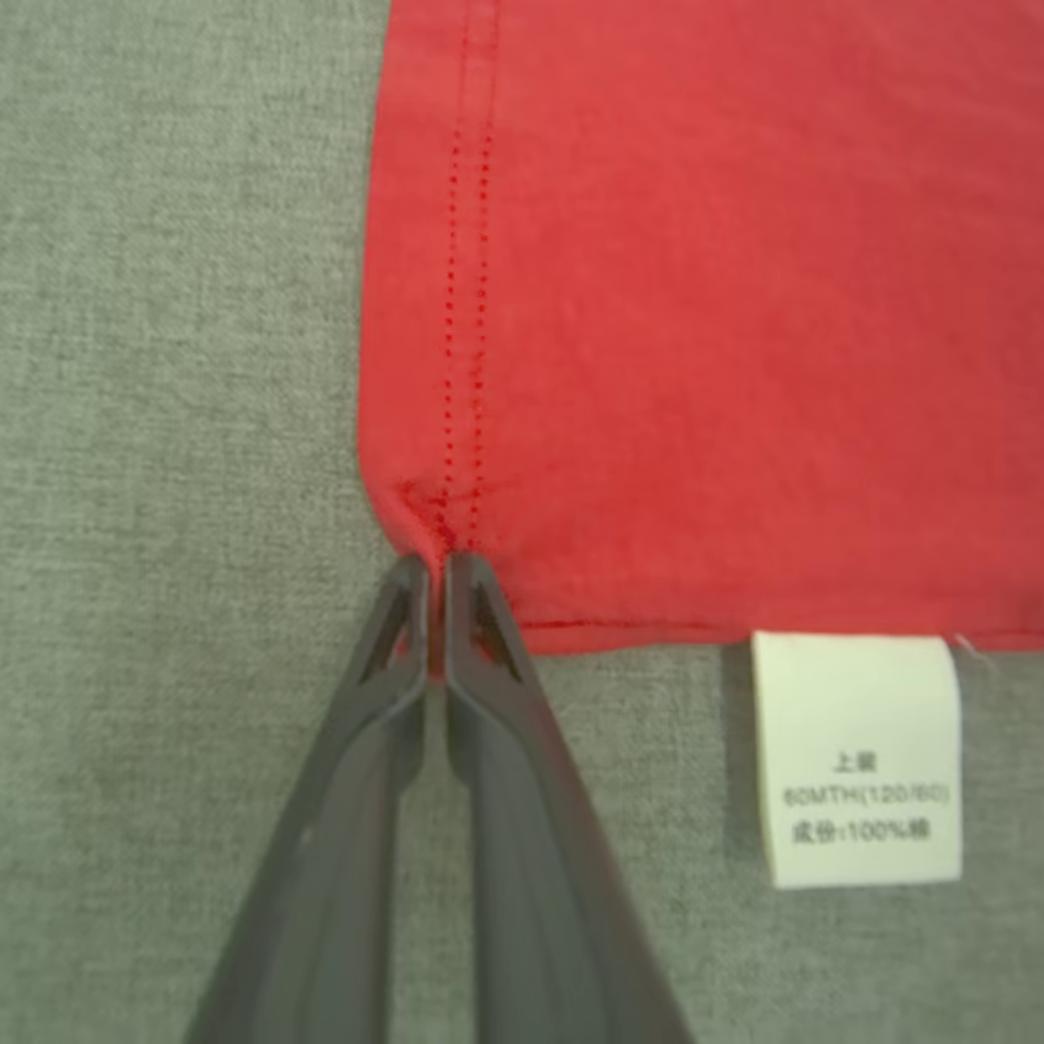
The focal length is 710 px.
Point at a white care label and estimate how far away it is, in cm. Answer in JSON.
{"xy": [859, 693], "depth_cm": 9.2}
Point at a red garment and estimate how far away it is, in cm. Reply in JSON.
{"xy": [859, 350], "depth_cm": 10.9}
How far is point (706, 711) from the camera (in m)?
0.095
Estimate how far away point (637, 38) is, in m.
0.117
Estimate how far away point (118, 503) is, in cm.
9.3
